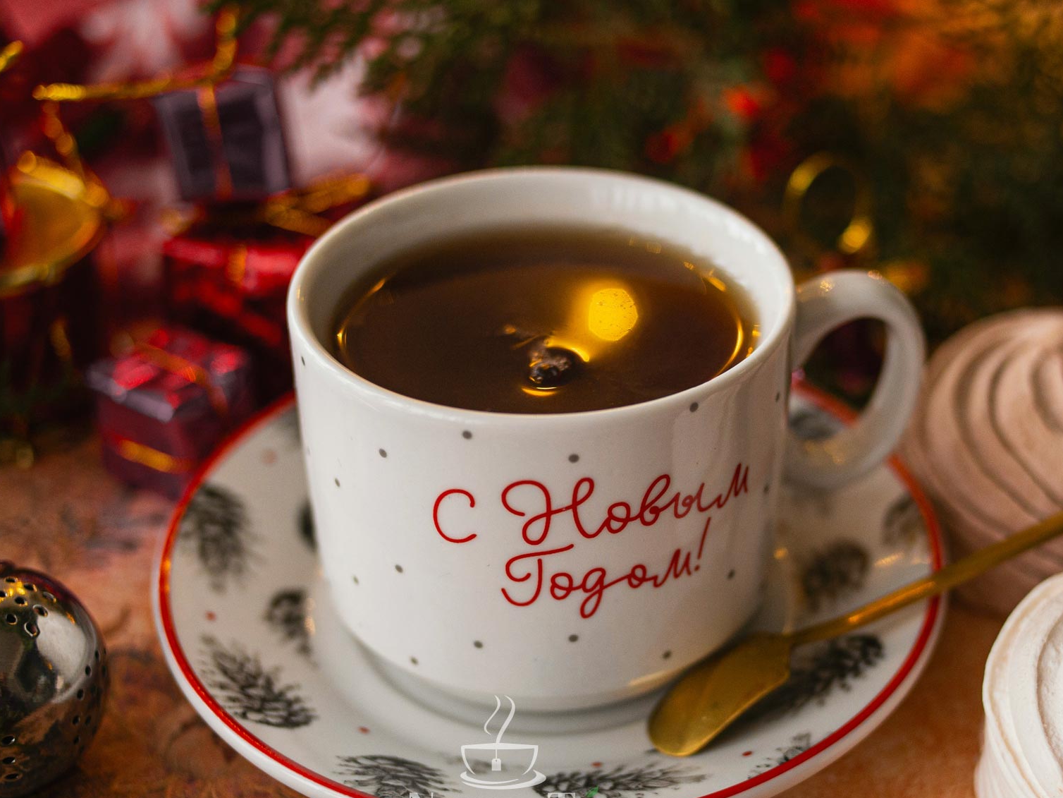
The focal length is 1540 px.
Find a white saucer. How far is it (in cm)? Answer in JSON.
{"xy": [581, 758], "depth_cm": 27.7}
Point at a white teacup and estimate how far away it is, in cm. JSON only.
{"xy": [570, 490], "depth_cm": 25.4}
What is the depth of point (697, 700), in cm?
28.1
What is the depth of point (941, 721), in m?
0.292
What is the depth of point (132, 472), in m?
0.349
